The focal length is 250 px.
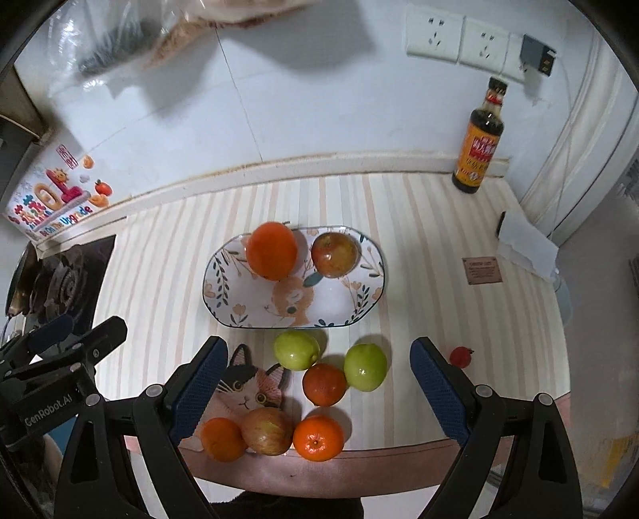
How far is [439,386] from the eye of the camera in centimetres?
7.8

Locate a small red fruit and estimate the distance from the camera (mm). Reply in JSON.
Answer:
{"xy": [461, 356], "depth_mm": 281}

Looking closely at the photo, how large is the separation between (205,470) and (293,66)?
0.63 m

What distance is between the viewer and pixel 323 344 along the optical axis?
338 mm

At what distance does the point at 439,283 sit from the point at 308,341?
220 mm

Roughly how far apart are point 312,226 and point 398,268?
0.16 metres

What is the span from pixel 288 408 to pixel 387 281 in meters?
0.23

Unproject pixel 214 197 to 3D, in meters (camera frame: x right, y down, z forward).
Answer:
(-0.228, -0.162, 0.494)

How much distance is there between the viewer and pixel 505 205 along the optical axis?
40.5 cm

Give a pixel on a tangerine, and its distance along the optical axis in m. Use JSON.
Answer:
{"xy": [318, 438], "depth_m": 0.242}

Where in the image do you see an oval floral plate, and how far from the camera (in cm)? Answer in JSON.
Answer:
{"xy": [240, 315], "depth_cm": 35.6}

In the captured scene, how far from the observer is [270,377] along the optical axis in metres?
0.32

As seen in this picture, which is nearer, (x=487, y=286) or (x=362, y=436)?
(x=362, y=436)

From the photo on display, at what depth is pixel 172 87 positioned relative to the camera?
269 mm

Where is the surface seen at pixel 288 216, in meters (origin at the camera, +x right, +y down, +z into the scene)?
(-0.055, -0.101, 0.444)

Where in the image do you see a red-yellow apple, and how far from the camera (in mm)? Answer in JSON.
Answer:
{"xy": [266, 431], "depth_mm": 243}

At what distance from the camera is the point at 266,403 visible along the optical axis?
1.009 ft

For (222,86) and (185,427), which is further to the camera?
(222,86)

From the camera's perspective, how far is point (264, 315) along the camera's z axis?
1.153ft

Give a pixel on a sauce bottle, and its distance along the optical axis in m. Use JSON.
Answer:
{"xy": [479, 140], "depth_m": 0.311}

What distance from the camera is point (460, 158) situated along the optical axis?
38.5 centimetres

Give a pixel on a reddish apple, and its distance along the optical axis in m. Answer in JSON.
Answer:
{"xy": [334, 254], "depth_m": 0.328}

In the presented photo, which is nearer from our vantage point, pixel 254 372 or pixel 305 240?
pixel 254 372
